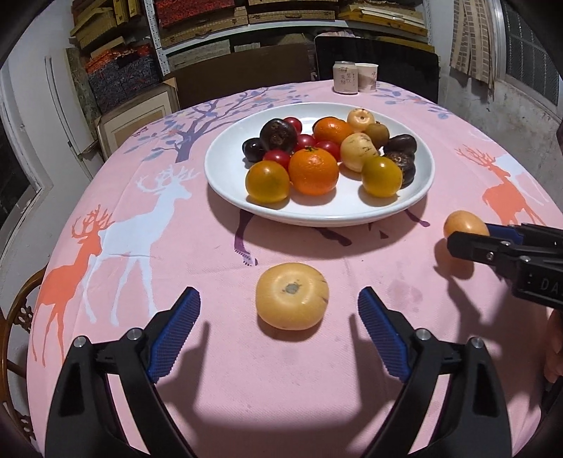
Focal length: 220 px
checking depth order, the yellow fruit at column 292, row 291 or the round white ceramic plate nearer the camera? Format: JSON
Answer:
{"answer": "yellow fruit"}
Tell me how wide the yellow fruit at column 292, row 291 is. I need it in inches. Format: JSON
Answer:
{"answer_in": 1.6}
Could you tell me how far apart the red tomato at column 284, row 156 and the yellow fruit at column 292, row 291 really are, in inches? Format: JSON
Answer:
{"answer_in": 5.5}
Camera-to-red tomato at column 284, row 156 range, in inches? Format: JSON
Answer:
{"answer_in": 8.0}
